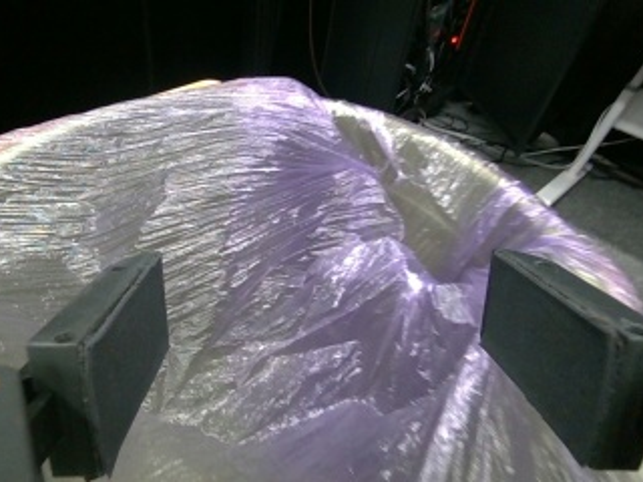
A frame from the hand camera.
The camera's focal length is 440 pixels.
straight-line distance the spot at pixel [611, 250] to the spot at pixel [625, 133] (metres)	0.6
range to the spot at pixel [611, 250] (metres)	1.5
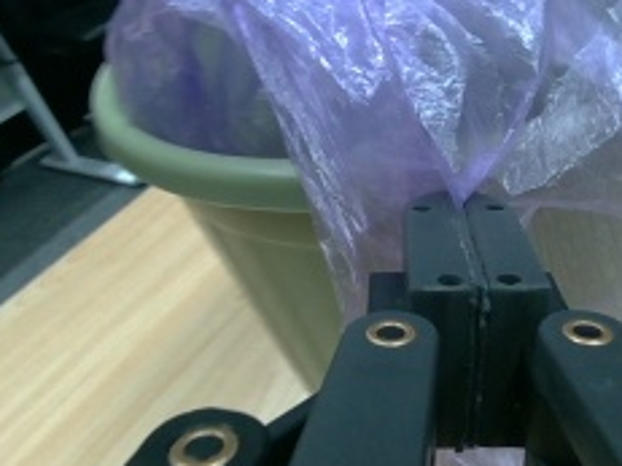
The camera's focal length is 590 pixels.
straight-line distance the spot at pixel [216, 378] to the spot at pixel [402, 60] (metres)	0.3
